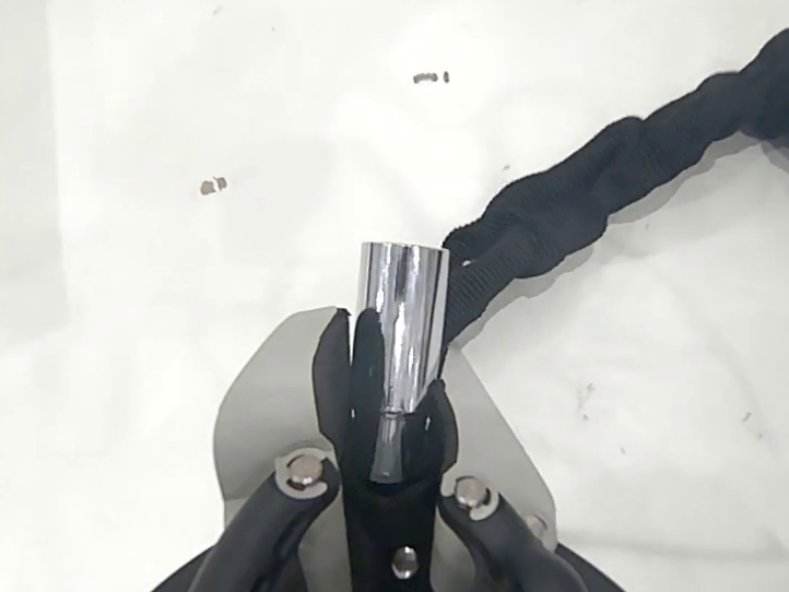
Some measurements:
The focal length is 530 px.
The maximum extent of the chrome cylinder at (403, 283) is roughly 0.049 metres.
The chrome cylinder at (403, 283) is approximately 0.019 metres in width.
From the lens, the chrome cylinder at (403, 283) is about 0.112 metres away.
